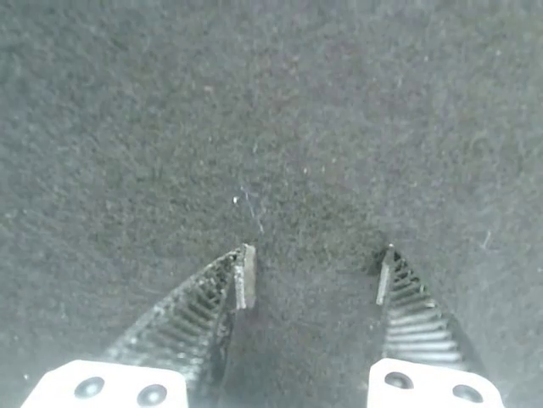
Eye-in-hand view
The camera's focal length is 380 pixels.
For this image, is the camera closer to point (403, 381) or not, when compared with point (346, 139)? Write 1 for yes and 0 for no.
1
For this image, is the camera closer to point (316, 366) or not, when compared with point (260, 32)? Write 1 for yes and 0 for no.
0
How far away does point (270, 201) sit from the point where this was shot?
4.7 inches
Estimate the true distance between point (403, 381) and point (260, 32).
3.7 inches
I want to know how far point (92, 174) is from the camera.
4.8 inches
